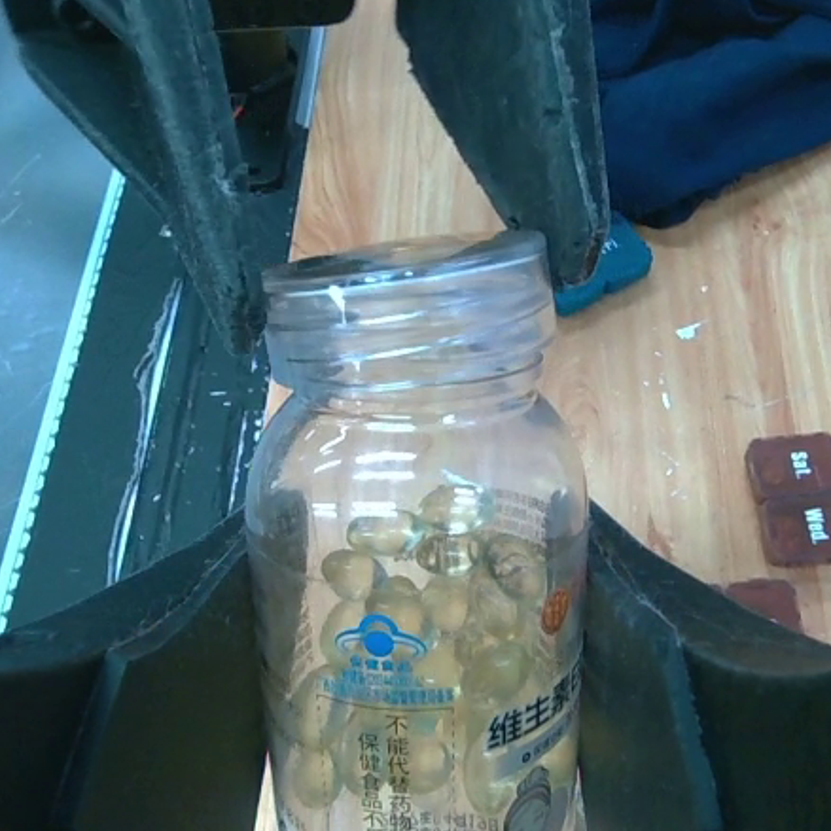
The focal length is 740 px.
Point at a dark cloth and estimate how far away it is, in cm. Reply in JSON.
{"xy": [737, 65], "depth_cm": 37.7}
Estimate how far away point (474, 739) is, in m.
0.096
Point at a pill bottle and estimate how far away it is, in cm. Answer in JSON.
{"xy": [417, 498], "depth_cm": 8.9}
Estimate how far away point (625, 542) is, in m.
0.110
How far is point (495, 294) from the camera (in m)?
0.089
